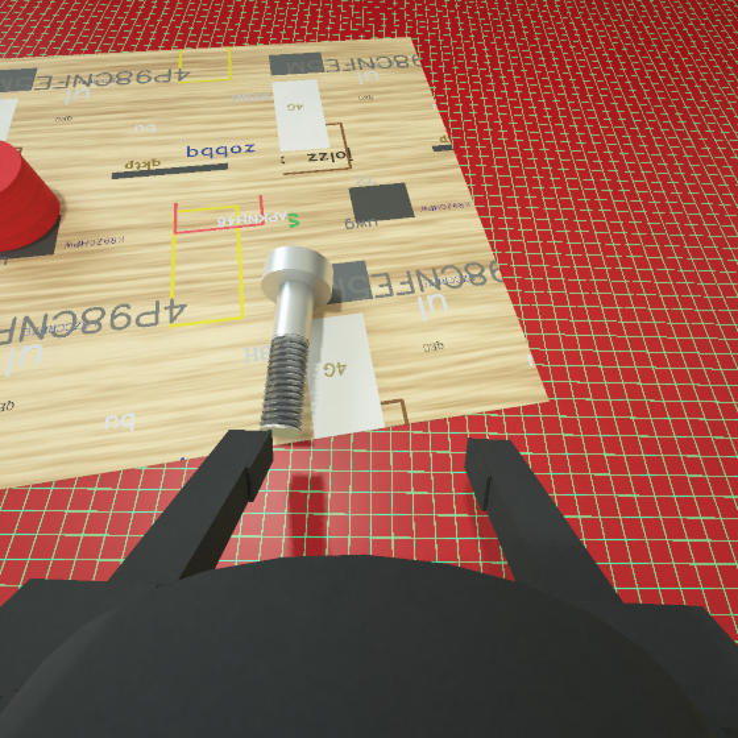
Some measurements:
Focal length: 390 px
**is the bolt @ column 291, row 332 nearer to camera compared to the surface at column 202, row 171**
yep

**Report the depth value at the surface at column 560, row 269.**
around 250 mm

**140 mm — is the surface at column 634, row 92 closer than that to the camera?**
nope

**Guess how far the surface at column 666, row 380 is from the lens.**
around 221 mm

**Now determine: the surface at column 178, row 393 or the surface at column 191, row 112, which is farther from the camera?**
the surface at column 191, row 112

